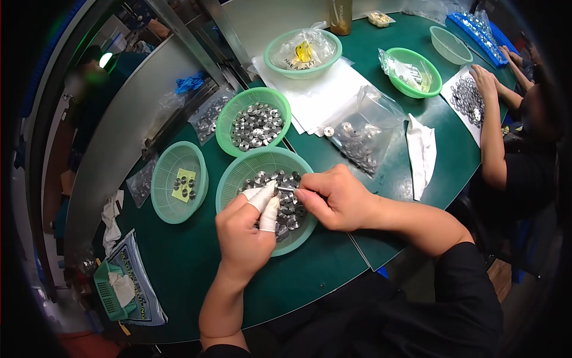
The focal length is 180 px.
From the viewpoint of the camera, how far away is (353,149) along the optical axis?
0.345 m

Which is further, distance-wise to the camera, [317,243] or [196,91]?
[196,91]

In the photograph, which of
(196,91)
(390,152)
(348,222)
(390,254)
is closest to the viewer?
(348,222)

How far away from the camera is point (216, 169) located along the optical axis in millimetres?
405

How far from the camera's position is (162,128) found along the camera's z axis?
1.305 ft

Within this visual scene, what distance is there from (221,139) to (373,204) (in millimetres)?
315

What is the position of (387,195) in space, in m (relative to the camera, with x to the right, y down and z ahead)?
(0.195, 0.027, 0.331)

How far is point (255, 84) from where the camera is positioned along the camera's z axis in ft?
1.421

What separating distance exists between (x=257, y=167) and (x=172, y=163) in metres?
0.253

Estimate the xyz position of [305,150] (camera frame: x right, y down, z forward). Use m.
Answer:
(0.031, -0.065, 0.378)

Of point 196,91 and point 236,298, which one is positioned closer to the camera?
point 236,298

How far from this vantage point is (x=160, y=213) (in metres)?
0.348

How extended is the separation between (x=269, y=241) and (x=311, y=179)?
0.096 meters

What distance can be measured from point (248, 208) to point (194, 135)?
0.360 metres

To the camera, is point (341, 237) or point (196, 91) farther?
point (196, 91)

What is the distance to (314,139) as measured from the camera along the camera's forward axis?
1.233 feet

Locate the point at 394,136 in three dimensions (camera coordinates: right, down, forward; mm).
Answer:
(227, -99, 345)

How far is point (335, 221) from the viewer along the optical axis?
221 millimetres

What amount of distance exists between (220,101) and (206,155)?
0.493 feet

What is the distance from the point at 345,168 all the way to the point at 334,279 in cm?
22.0

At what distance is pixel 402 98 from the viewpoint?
0.359m

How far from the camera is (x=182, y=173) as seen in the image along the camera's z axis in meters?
0.421

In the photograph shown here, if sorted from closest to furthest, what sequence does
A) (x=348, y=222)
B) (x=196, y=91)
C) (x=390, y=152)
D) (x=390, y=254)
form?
(x=348, y=222), (x=390, y=254), (x=390, y=152), (x=196, y=91)
